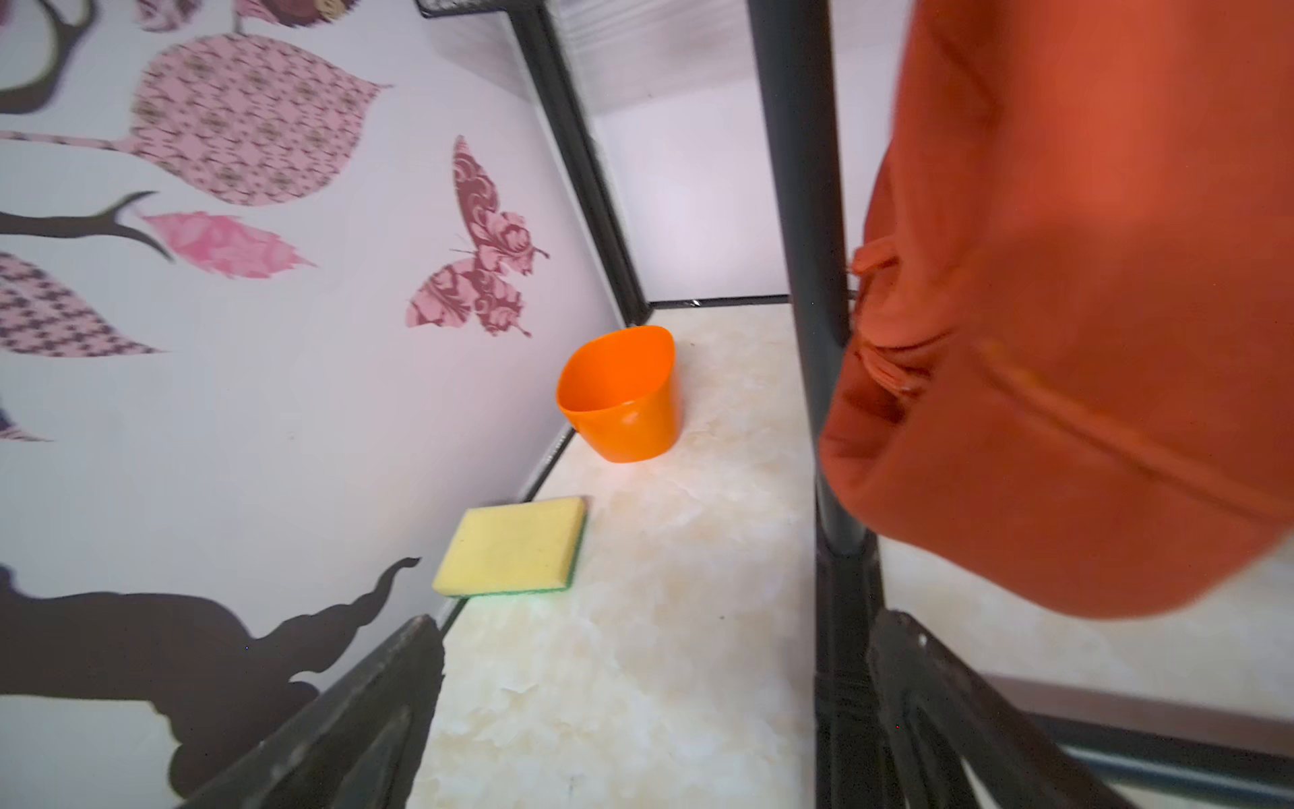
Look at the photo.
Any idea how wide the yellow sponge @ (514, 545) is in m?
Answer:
0.072
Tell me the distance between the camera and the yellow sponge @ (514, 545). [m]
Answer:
0.360
